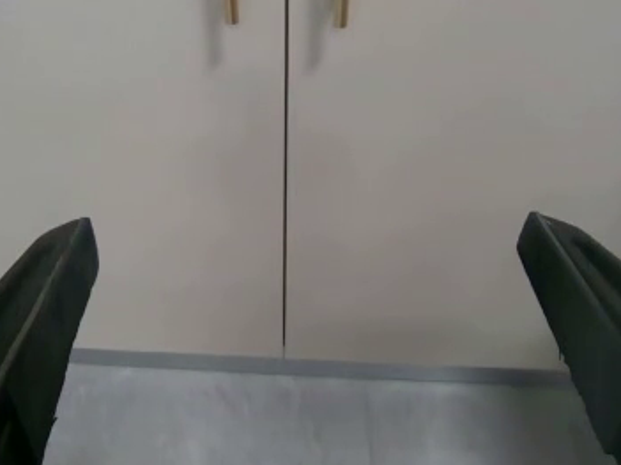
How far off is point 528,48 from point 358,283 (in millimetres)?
288

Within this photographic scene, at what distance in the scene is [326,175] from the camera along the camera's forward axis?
0.54 m

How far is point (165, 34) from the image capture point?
449 mm

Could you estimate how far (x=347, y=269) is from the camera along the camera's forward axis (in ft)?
2.03

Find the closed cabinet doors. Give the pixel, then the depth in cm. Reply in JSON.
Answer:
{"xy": [298, 131], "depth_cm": 50.9}

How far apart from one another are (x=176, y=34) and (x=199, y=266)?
25.3 centimetres

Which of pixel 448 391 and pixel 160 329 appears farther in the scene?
pixel 448 391

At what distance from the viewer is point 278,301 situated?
2.137 ft

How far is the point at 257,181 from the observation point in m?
0.54

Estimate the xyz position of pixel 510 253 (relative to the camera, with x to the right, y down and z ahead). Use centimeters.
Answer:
(20.6, 2.2, 60.7)

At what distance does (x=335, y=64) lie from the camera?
468 millimetres

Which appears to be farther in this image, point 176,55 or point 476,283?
point 476,283

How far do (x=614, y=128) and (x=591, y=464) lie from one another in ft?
1.54

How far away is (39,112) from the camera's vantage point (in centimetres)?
49.2

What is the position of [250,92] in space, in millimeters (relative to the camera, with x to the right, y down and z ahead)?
(-52, -118, 483)

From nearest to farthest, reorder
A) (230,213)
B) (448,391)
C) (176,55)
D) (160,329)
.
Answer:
(176,55), (230,213), (160,329), (448,391)

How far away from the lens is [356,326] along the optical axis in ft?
2.23

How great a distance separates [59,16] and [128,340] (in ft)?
1.31
